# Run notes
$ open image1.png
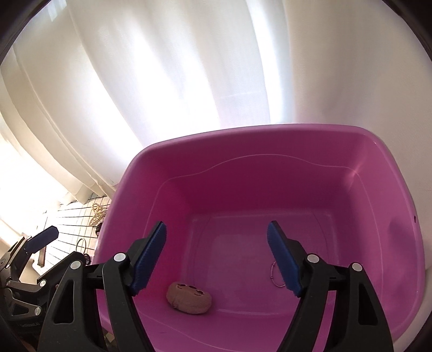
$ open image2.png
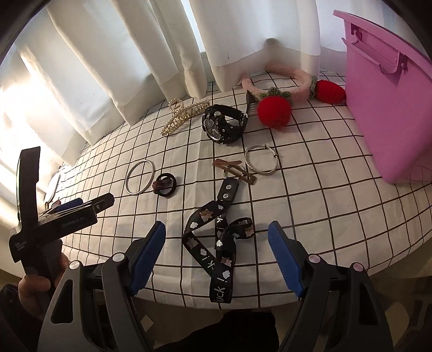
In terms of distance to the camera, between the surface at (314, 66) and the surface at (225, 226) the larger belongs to the surface at (314, 66).
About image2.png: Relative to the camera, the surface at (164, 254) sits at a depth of 203 mm.
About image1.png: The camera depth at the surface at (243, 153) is 210 mm.
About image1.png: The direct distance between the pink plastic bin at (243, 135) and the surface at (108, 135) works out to 302 mm.
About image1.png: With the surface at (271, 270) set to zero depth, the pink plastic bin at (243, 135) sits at -58 mm.
